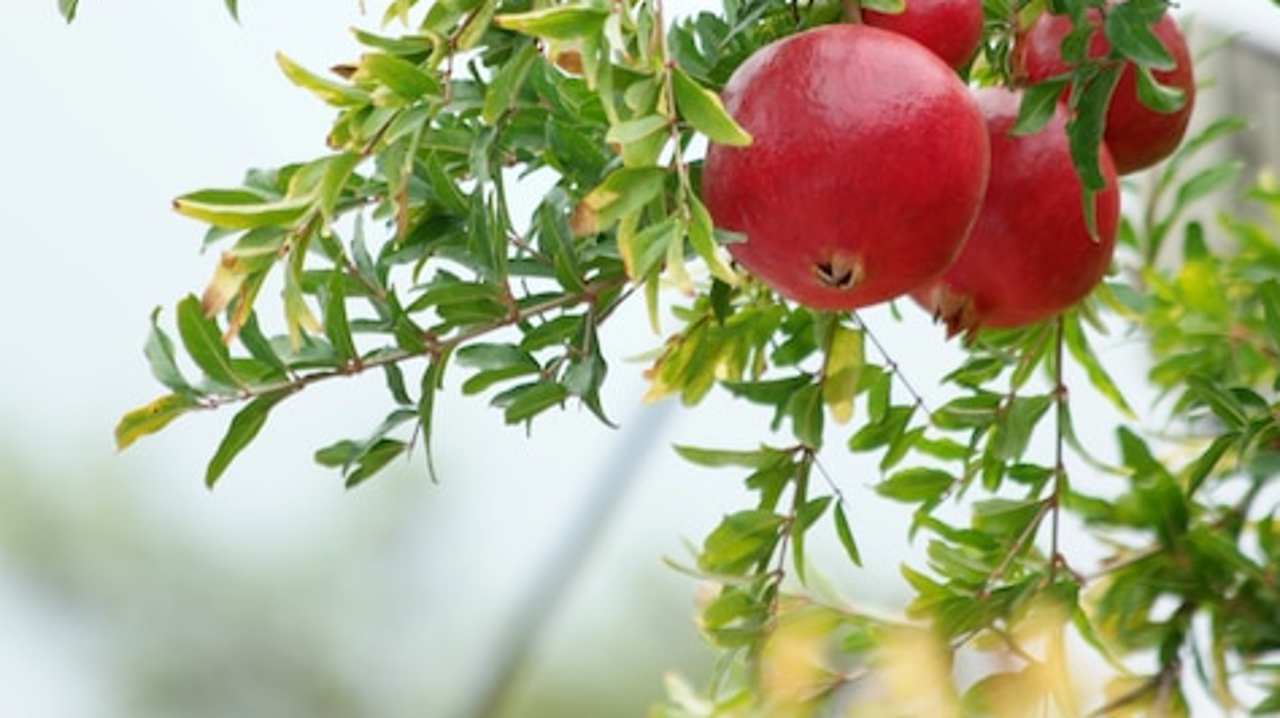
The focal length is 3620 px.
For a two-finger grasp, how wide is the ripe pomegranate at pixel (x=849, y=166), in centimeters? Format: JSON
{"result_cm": 8.7}

